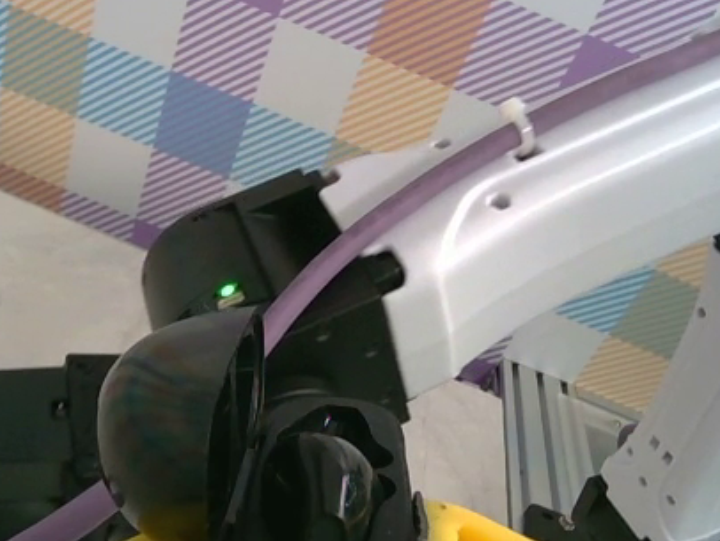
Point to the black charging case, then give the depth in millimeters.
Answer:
[302,508], 68 millimeters

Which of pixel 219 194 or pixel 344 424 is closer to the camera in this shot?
pixel 344 424

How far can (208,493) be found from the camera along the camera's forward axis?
0.065m

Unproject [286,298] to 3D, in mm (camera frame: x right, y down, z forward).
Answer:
(-19, 7, 174)

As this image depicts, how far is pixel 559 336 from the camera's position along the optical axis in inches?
30.47

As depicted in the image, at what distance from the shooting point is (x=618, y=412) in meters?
0.783

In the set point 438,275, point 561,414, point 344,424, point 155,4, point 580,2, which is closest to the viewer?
point 344,424

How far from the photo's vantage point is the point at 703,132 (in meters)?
0.202

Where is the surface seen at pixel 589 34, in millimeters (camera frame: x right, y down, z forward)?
(202, -208, 630)

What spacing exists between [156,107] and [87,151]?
0.101 metres

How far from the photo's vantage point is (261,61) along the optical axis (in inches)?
26.67

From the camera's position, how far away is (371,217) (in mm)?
189

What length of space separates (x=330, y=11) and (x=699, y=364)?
45.5 cm

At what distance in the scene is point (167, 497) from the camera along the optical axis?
0.066 m

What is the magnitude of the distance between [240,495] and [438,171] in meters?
0.138

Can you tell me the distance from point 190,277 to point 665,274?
636 millimetres

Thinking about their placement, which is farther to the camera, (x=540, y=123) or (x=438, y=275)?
(x=540, y=123)

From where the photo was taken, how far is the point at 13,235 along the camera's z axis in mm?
647
